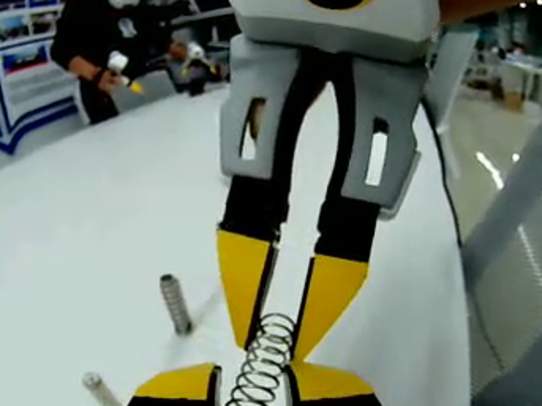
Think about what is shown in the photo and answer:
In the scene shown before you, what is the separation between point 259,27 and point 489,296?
38.4 centimetres

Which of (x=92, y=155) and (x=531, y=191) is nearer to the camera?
(x=531, y=191)

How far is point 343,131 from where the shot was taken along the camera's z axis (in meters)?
0.130

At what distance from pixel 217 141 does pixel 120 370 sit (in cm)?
59.6

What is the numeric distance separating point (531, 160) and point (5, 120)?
2481 millimetres

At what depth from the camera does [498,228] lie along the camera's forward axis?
282 millimetres

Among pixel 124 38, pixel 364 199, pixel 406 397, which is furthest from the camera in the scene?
pixel 124 38

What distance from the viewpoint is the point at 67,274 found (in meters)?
0.336

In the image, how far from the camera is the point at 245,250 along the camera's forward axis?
0.404ft

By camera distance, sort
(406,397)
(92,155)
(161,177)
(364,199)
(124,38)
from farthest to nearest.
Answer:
(124,38) > (92,155) > (161,177) > (406,397) > (364,199)

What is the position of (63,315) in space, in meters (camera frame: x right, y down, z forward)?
(-0.205, 0.113, 0.275)

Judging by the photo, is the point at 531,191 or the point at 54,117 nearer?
the point at 531,191

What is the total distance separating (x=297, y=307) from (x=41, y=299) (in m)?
0.276

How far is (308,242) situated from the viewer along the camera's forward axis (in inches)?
14.44

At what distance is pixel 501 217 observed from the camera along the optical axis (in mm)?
281

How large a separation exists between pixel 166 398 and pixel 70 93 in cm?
267.8

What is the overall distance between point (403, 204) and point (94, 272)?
15.56 inches

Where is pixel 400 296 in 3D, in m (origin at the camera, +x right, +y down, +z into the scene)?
(0.117, 0.083, 0.277)

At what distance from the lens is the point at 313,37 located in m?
0.118

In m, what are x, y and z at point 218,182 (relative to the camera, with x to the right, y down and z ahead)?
(-0.084, -0.033, 0.533)

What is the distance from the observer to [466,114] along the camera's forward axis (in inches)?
137.10

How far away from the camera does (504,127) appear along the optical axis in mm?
3002

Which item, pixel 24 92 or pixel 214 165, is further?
pixel 24 92
